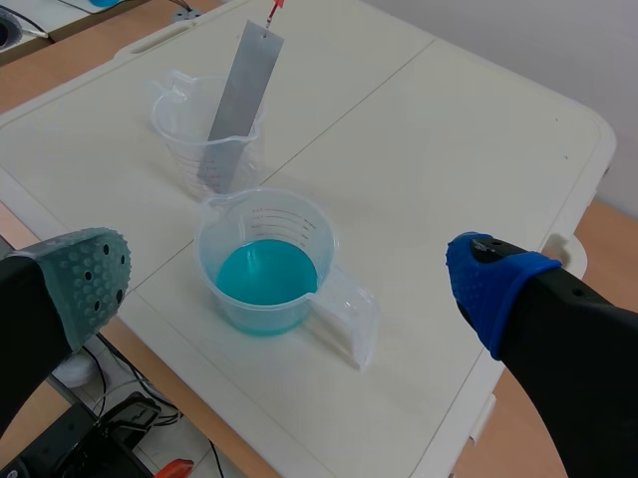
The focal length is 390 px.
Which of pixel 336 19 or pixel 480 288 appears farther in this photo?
pixel 336 19

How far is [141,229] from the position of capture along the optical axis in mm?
353

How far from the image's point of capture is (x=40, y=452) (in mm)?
409

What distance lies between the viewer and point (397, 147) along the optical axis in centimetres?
43.2

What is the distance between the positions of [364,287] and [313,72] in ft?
0.975

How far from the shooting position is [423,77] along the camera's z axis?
501 mm

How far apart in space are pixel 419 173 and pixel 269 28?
306mm

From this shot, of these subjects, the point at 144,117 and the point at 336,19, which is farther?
the point at 336,19

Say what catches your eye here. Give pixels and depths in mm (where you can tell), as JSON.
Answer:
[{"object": "blue beaker", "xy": [265, 269]}, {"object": "plate", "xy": [236, 106], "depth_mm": 338}]

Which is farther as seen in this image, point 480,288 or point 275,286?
point 275,286

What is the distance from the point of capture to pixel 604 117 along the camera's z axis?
0.608 metres

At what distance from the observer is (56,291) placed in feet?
0.278

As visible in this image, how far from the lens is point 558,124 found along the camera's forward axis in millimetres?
472

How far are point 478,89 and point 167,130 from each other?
38.4 centimetres

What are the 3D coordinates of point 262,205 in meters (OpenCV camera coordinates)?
(-0.046, -0.023, 0.289)

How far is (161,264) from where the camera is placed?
0.336m

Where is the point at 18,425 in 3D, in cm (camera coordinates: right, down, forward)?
(-35.4, 21.9, 44.6)

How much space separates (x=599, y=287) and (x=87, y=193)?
0.717 meters
